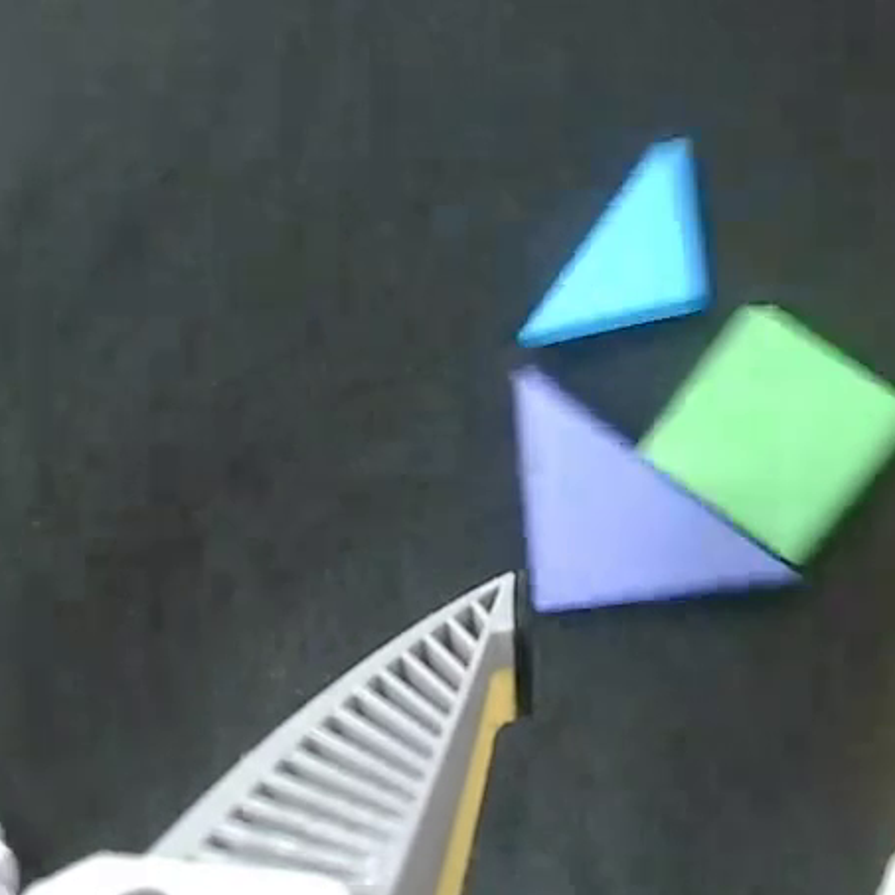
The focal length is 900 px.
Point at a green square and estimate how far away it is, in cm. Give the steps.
Pixel: (779, 423)
Endpoints: (719, 512), (839, 351)
Span in the image = √((839 − 719)² + (512 − 351)²) = 201 px
Real span ≈ 3.6 cm
Depth = focal length × real span / span in the image = 900 × 3.6 / 201 = 16.1 cm
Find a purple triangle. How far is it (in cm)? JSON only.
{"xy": [601, 522], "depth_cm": 16.4}
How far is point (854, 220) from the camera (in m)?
0.17
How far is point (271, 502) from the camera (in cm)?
19.0
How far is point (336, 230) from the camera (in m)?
0.20
